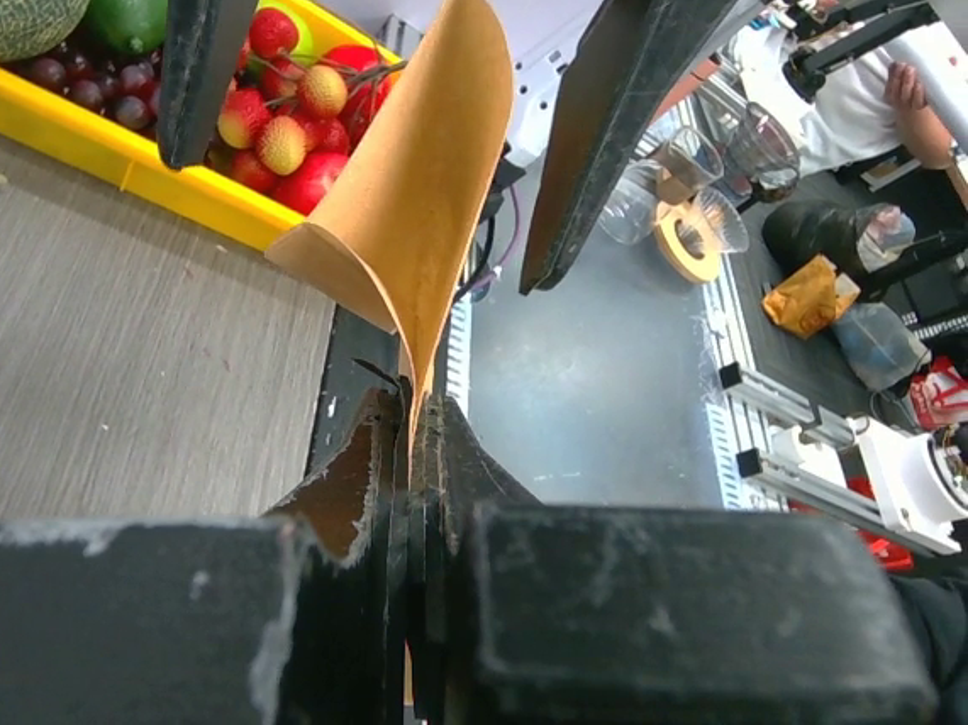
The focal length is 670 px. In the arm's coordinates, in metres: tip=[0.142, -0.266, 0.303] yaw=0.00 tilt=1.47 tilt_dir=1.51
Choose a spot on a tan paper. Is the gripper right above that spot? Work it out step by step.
Tan paper: at (385, 243)
Where the gripper would land: (131, 607)
Offset right in the picture ≈ -0.025 m, ignoring height (the point only appears right of the landing spot because of the viewpoint)
Offset up in the picture ≈ 0.012 m
Picture right, in the arm's axes = (cos(yaw), sin(yaw)) = (cos(0.00), sin(0.00)) = (1.000, 0.000)
Picture up, in the arm's axes = (-sin(yaw), cos(yaw)) = (0.000, 1.000)
Move = offset right × picture right + offset up × picture up = -0.025 × (1.000, 0.000) + 0.012 × (0.000, 1.000) = (-0.025, 0.012) m
Target = tip + move = (0.142, -0.266) + (-0.025, 0.012) = (0.117, -0.254) m
Distance to move = √((-0.025)² + 0.012²) = 0.028 m
Lined up (within 0.02 m)? 0.028 ≥ 0.02, so no
